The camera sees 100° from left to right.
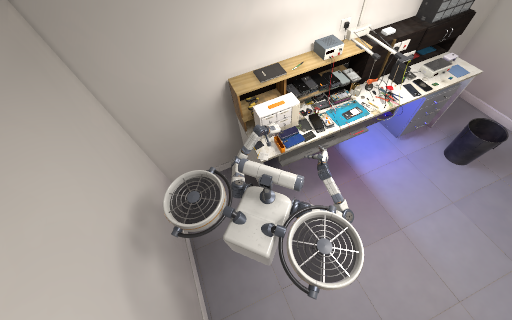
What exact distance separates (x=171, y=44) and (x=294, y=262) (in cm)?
135.2

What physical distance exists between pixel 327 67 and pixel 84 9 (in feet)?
5.556

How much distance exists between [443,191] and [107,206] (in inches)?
109.37

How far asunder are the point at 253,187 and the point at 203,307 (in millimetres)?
1267

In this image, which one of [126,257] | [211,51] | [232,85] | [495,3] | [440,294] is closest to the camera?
[126,257]

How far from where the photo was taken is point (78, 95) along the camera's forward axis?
1.183 meters

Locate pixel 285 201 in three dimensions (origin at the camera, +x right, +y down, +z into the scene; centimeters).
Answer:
(14.5, 20.4, 106.7)

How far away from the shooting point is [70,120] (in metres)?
1.025

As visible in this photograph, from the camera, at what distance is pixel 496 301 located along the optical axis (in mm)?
1638

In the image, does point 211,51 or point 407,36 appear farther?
point 407,36

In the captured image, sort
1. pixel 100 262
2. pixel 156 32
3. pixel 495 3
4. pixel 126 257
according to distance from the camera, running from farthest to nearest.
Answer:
pixel 495 3
pixel 156 32
pixel 126 257
pixel 100 262

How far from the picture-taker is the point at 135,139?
1725 mm

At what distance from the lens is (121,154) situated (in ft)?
4.637

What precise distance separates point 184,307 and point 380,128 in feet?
8.781

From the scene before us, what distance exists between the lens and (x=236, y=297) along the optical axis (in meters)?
1.805

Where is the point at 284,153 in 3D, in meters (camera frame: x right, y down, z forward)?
(0.218, -0.050, 1.661)

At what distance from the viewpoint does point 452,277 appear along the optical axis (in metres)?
1.744

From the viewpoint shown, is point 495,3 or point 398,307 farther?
point 495,3

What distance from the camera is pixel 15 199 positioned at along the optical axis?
2.051 feet

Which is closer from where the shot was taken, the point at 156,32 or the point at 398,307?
the point at 156,32

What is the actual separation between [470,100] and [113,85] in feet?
12.469

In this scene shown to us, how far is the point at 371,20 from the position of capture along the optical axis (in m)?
1.743

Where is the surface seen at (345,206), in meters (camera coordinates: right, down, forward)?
(0.489, 0.254, 1.188)
